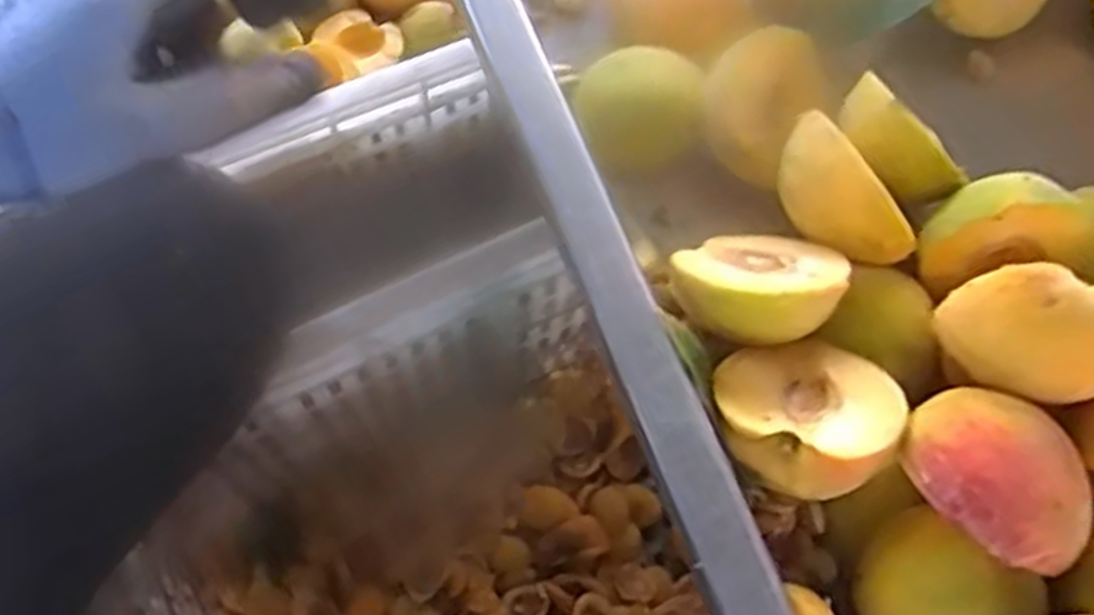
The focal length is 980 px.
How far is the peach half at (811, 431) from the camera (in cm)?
33.4
